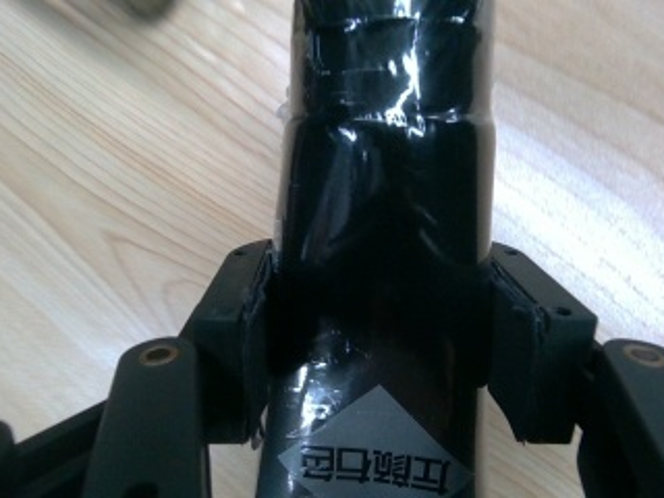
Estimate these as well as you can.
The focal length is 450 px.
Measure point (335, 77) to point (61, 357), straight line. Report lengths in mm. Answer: I'd say 154 mm.
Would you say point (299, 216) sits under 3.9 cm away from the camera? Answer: no
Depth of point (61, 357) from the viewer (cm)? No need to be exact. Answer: It's roughly 17 cm from the lens.
